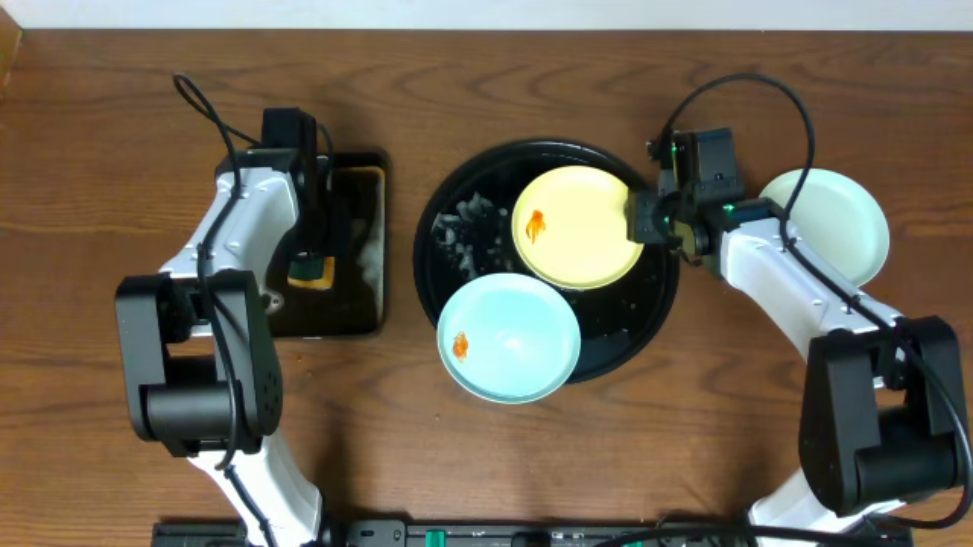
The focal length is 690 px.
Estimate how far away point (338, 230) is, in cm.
84.4
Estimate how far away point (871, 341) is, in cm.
47.8
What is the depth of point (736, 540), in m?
0.700
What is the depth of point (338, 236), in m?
0.842
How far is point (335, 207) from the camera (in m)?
0.850
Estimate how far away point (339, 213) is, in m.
0.848
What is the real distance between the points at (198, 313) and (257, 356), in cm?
6.0
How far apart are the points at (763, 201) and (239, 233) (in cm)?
47.6
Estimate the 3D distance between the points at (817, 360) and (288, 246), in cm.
60.0
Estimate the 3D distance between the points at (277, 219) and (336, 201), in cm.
23.0
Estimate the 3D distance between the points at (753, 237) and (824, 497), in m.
0.222
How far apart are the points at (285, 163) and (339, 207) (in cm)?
19.4
